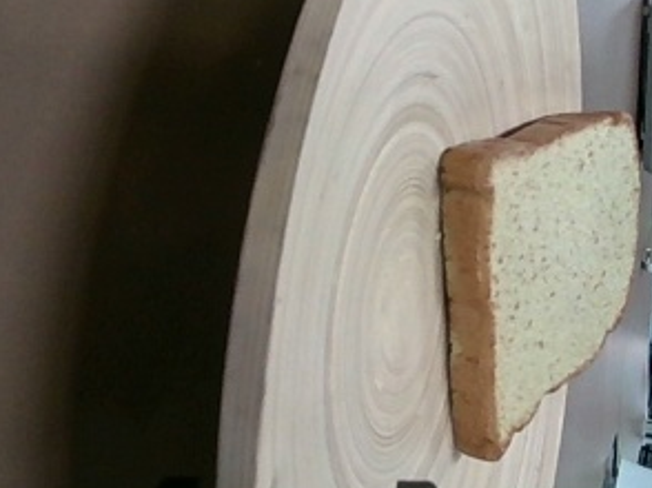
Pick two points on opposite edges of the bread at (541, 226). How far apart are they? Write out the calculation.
Physical size ~ 10.7 cm
Edges: (537, 119), (548, 392)
Size in pixels = sqrt((548 - 537)**2 + (392 - 119)**2) = 273 px
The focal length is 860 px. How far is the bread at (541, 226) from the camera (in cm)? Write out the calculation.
Distance from the camera = focal length * physical size / size in pixels = 860 * 10.7 / 273 = 33.7 cm
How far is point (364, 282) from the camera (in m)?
0.238
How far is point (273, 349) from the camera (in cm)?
13.0
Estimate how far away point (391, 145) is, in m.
0.243
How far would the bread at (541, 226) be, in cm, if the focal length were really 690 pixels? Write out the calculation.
Distance from the camera = focal length * physical size / size in pixels = 690 * 10.7 / 273 = 27.0 cm
